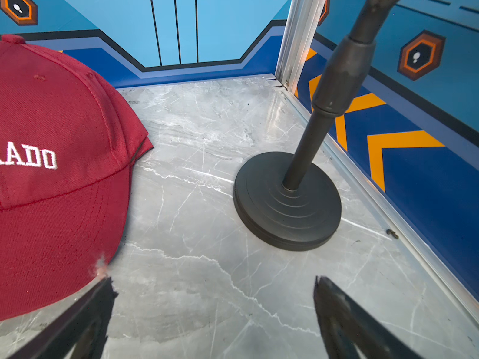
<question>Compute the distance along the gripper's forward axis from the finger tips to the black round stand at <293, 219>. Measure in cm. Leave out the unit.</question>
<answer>9.7</answer>
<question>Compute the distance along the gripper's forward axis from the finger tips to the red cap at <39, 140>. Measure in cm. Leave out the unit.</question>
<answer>9.5</answer>
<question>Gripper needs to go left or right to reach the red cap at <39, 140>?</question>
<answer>left</answer>
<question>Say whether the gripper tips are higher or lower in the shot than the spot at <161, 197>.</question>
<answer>lower</answer>
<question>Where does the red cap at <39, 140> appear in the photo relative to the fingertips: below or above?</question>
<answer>above</answer>
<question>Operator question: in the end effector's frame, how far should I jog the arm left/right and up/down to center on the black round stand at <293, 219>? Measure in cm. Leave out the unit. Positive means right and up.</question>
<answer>(+7.7, -3.8)</answer>
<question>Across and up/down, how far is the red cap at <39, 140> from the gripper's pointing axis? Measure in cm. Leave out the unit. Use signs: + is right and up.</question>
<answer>(-14.3, +3.6)</answer>
